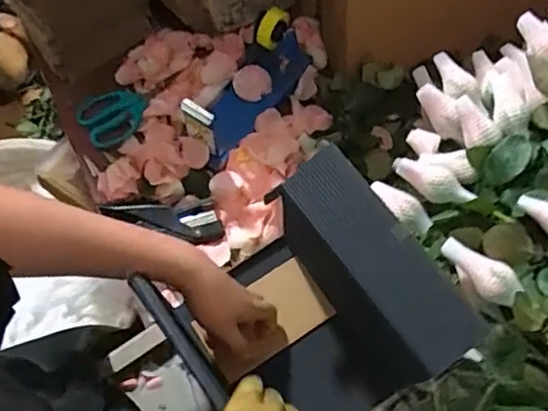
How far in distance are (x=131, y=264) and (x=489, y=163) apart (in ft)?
1.167

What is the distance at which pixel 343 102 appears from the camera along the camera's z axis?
0.765 meters

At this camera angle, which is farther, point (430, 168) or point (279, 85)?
point (279, 85)

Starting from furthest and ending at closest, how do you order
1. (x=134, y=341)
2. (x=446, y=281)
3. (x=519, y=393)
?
(x=134, y=341), (x=446, y=281), (x=519, y=393)

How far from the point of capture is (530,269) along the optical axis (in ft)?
1.781

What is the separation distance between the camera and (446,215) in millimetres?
594

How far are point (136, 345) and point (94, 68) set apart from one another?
1.291 ft

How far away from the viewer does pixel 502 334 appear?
1.688ft

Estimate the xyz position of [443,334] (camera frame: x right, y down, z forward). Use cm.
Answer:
(16.6, 12.7, 57.7)

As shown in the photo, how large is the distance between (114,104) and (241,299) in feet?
1.156

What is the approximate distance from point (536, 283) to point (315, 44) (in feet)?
1.490

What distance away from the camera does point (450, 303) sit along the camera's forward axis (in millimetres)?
575

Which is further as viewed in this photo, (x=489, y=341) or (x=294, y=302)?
(x=294, y=302)

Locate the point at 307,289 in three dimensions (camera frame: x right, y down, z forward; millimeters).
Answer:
(39, 97, 682)

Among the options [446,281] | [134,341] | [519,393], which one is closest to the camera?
[519,393]

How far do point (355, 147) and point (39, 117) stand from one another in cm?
123.6

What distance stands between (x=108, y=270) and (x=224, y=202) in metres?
0.232

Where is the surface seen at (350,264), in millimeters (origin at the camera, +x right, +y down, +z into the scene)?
(76, 59, 591)

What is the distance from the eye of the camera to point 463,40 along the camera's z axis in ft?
2.956

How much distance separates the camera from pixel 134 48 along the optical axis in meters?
0.818

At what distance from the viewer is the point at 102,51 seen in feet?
2.663

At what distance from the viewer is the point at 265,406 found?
1.548 ft

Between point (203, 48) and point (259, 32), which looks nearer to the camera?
point (259, 32)
